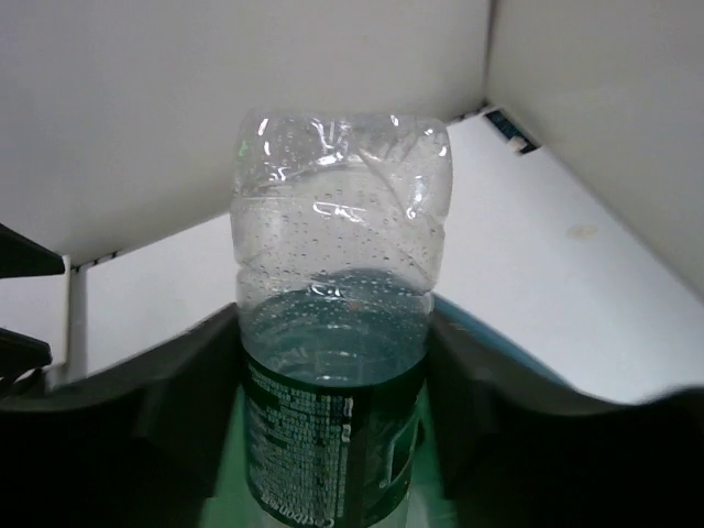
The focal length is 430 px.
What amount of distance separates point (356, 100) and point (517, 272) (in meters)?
0.344

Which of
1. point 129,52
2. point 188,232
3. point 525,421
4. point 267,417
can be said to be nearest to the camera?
point 525,421

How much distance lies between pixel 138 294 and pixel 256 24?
0.393m

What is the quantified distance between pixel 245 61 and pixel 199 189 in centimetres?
21.2

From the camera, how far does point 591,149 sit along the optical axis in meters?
0.547

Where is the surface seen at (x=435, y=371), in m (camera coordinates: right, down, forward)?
(0.024, 0.029, 0.124)

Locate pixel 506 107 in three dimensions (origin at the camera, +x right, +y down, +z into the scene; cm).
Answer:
(24.5, -25.9, 68.0)

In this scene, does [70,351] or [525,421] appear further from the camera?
[70,351]

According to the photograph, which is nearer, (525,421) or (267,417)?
(525,421)

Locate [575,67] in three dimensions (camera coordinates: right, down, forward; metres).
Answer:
(0.272, -0.247, 0.519)

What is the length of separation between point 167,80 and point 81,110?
109 millimetres

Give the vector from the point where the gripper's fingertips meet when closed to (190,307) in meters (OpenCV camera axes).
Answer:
(-0.212, 0.034, 0.433)

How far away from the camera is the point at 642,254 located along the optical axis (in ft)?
1.711

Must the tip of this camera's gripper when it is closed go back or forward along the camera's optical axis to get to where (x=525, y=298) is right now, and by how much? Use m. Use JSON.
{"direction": "forward", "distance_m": 0.364}

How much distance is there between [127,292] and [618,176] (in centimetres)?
67.3

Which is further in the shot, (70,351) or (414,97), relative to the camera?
(414,97)

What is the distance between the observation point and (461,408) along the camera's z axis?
0.313ft

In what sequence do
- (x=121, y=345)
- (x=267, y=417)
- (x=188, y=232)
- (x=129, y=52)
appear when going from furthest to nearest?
1. (x=188, y=232)
2. (x=121, y=345)
3. (x=129, y=52)
4. (x=267, y=417)

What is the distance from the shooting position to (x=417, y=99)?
0.684 m

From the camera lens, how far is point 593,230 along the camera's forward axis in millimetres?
552

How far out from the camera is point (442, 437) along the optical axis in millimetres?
116

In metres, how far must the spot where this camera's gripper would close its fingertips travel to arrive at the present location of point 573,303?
0.441

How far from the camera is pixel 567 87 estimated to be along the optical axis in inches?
21.44

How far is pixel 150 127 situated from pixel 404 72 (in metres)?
0.367

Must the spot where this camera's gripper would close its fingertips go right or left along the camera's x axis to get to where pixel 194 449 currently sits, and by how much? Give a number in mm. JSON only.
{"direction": "left", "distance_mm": 32}

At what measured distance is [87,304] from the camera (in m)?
0.616

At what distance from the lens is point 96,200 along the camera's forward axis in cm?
61.2
